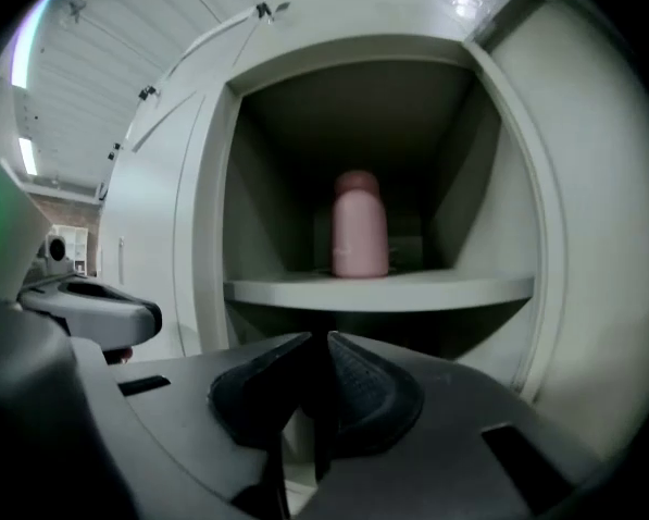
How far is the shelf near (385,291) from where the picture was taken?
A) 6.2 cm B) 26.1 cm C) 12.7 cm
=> C
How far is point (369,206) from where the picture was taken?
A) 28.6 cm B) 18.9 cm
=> B
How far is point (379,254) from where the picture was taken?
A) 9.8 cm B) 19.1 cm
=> B
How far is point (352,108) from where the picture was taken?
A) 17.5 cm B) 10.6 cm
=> A
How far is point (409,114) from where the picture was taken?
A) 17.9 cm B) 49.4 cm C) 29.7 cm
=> A
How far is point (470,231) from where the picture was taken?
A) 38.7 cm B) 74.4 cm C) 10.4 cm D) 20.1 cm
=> D
